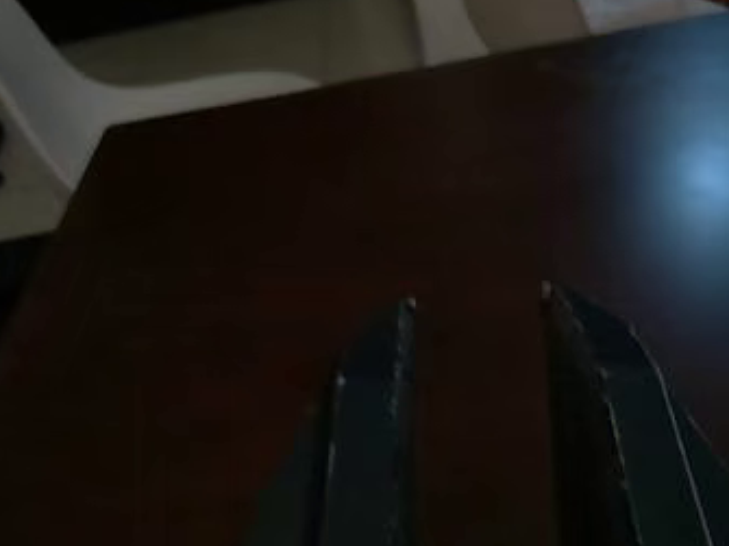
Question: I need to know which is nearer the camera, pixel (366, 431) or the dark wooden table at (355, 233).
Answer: It's pixel (366, 431).

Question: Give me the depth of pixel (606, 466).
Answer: The camera is 78 millimeters from pixel (606, 466).

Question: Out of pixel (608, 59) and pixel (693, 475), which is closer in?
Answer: Pretty sure it's pixel (693, 475).

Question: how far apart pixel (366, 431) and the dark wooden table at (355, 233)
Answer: That's roughly 304 millimeters.

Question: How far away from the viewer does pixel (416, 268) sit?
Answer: Roughly 355 millimeters.

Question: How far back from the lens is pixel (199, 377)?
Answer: Its depth is about 334 millimeters.

